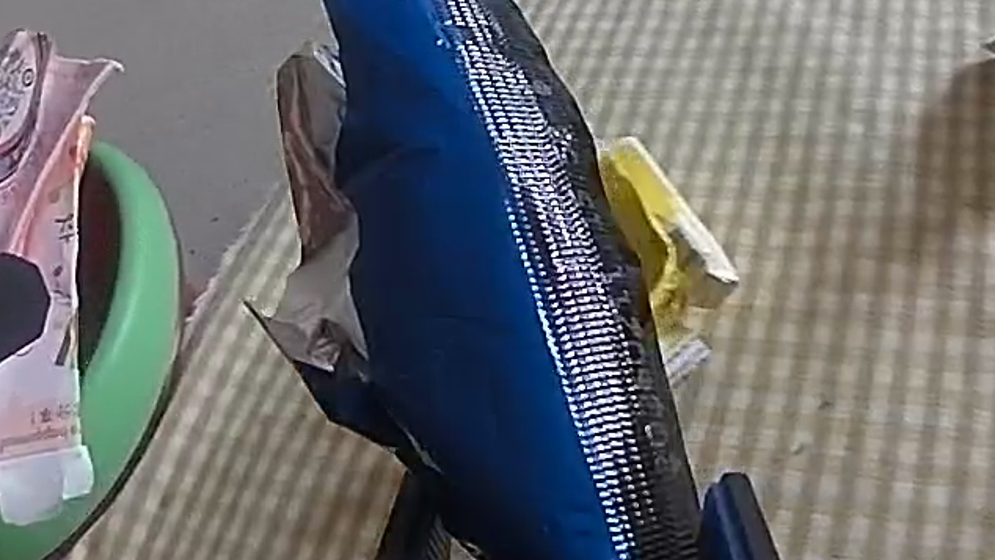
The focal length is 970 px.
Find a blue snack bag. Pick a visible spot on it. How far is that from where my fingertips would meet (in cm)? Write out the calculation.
Where the fingertips would meet: pixel (575, 534), depth: about 12.9 cm
Blue snack bag: pixel (520, 341), depth: about 9.9 cm
Forward = object depth - fingertip depth = 9.9 - 12.9 = -3.0 cm
Right of the fingertips: about -0.6 cm
Down from the fingertips: about -2.9 cm
Total distance = sqrt(forward^2 + right^2 + down^2) = sqrt((-3.0)^2 + (-0.6)^2 + (-2.9)^2) = 4.2 cm
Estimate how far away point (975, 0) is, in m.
0.354
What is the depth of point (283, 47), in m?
0.654
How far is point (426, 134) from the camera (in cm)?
10.6
